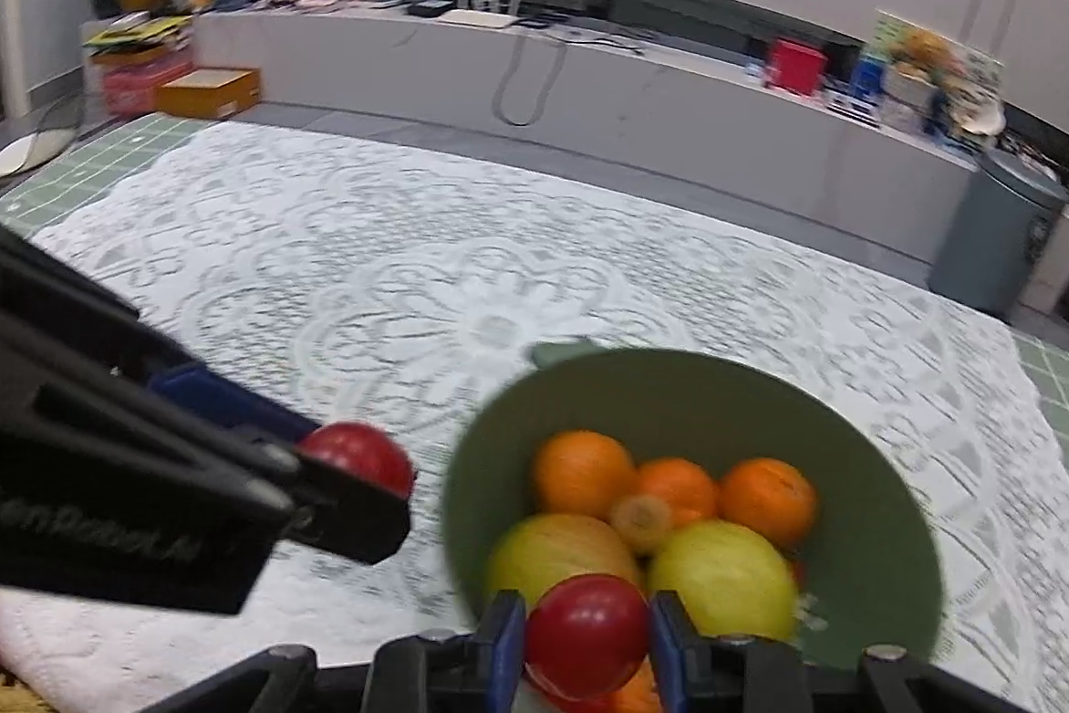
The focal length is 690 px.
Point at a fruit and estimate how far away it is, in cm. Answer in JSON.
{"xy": [733, 581], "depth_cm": 25.7}
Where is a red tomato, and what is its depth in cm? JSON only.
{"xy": [586, 639], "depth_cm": 14.3}
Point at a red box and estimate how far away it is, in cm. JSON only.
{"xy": [793, 67], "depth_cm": 156.7}
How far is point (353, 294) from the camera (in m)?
0.448
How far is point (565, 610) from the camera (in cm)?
14.7
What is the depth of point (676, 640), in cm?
11.8
